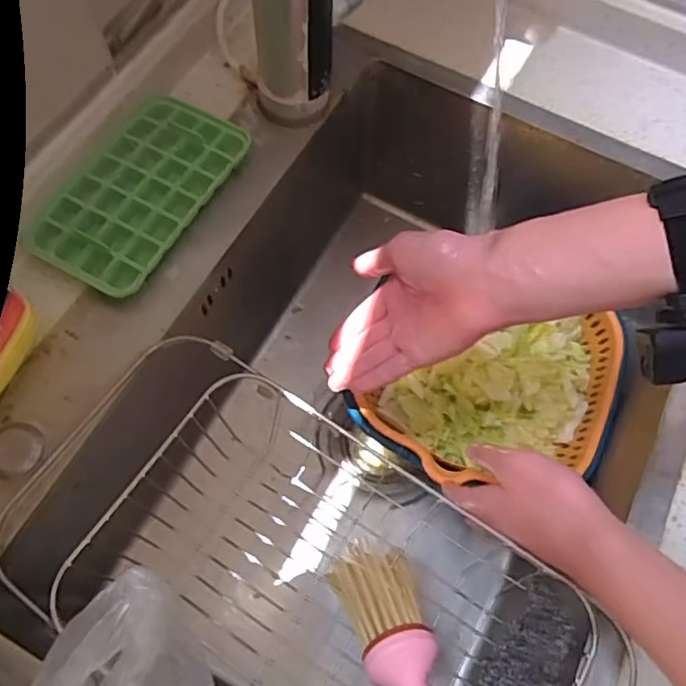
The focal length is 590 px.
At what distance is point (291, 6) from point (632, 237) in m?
0.289

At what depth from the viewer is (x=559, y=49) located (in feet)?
1.917

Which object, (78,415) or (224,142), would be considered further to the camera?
(224,142)

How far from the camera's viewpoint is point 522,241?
35.6 centimetres

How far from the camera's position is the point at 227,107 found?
0.540 metres

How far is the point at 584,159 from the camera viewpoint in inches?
21.47

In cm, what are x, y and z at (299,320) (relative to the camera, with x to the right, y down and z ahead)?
(-4.8, -2.5, 65.6)

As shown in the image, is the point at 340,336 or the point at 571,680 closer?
the point at 571,680

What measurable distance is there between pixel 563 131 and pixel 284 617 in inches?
18.85

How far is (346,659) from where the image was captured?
1.434ft

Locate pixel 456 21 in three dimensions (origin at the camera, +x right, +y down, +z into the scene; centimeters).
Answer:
(11.1, -31.4, 57.9)

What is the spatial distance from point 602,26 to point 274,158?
350 mm

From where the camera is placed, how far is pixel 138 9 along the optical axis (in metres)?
0.474

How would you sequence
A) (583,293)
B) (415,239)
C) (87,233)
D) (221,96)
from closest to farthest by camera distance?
(583,293), (415,239), (87,233), (221,96)

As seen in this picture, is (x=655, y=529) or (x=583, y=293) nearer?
(x=583, y=293)

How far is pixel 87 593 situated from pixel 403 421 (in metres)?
0.332

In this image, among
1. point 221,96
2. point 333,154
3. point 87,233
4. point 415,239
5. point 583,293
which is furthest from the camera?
point 333,154

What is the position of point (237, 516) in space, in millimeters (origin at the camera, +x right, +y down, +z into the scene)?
(-83, 137, 469)

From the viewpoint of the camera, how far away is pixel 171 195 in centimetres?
46.6

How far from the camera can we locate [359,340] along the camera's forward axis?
46.8 centimetres

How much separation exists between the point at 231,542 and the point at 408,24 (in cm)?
51.6

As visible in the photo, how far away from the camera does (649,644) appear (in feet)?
0.979

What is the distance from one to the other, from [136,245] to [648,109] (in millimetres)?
484
